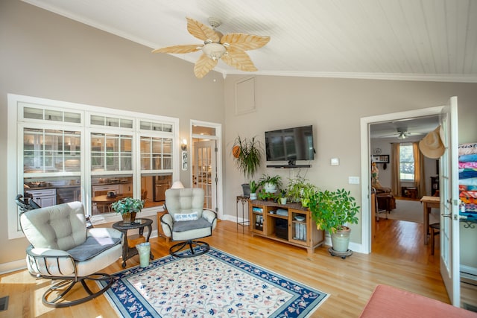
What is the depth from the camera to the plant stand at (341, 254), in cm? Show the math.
Opposite edges: (328, 251), (352, 254)
True size across the line of sight ≈ 36.9 cm
Size in the image = √((352 − 328)² + (254 − 251)²) = 24 px
Focal length ≈ 230 px
Depth = focal length × true size ÷ size in the image = 230 × 36.9 ÷ 24 = 353.6 cm
